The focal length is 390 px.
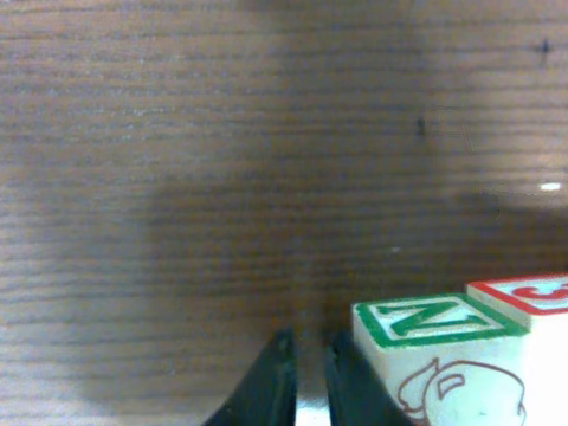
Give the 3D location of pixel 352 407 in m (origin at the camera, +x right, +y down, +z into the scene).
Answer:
(0.011, 0.031, 0.060)

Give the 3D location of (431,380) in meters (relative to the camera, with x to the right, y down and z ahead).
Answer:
(0.028, 0.032, 0.072)

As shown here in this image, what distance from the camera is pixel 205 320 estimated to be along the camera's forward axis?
97 mm

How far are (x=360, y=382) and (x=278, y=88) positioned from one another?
0.068 meters

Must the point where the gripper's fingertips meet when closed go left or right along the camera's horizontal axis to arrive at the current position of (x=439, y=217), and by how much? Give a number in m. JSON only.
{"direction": "right", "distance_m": 0.034}

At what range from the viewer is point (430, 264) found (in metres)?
0.097

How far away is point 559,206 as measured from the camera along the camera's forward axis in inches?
3.79

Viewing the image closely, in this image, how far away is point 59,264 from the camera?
9.6 cm

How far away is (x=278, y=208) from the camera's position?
0.314 ft

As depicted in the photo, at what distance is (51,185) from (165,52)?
0.042 m

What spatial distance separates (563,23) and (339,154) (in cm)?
6.9

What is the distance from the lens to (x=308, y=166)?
0.095m

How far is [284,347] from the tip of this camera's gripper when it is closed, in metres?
0.015

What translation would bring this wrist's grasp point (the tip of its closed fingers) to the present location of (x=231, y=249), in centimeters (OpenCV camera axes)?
(-1.9, -2.5, 0.1)

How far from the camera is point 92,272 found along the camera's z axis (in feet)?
0.316

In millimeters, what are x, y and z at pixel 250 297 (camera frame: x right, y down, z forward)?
(-8, 21, 97)

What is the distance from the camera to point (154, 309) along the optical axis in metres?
0.097

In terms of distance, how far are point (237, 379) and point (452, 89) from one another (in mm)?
92

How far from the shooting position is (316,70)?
9.4cm

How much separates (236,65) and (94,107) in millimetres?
35
